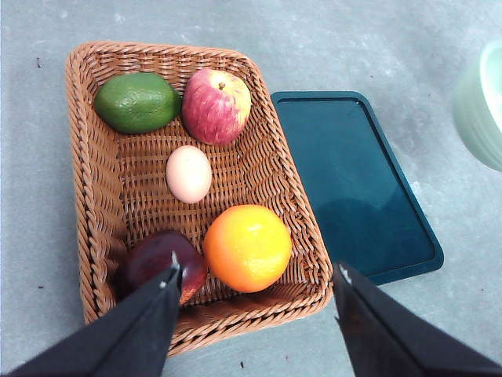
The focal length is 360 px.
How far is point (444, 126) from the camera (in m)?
0.570
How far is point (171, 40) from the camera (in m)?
0.478
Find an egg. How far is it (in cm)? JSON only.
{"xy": [189, 166], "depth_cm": 33.7}
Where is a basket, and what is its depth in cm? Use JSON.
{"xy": [124, 200], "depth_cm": 34.2}
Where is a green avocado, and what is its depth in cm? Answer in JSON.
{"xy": [136, 102], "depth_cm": 34.0}
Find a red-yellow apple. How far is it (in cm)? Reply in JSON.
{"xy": [216, 100], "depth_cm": 34.7}
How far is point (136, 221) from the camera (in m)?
0.337
